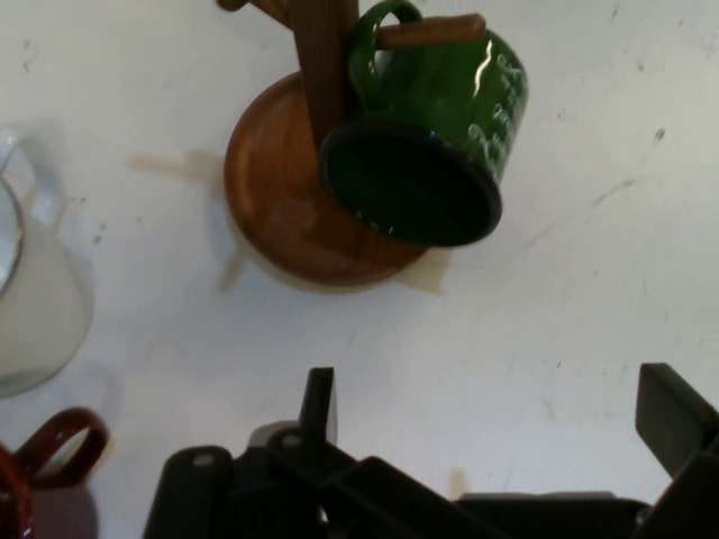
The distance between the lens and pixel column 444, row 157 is 29.2 cm.
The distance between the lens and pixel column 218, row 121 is 46.1 cm.
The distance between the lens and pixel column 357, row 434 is 37.9 cm.
